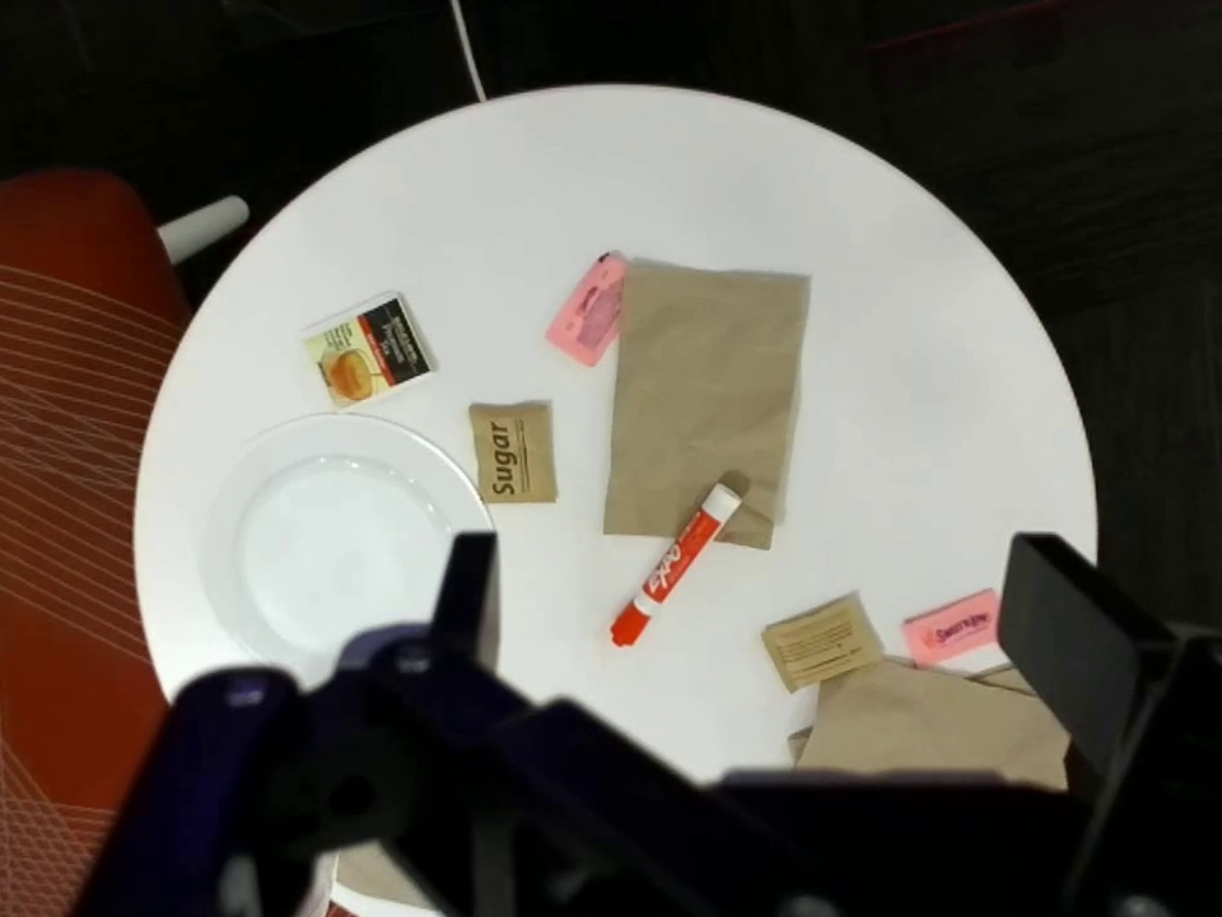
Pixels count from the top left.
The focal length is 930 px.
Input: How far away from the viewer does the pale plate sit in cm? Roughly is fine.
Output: 57 cm, roughly.
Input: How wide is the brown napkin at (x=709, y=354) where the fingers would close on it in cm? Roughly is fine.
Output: I'd say 11 cm.
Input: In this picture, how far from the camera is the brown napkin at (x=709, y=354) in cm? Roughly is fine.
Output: 55 cm or so.
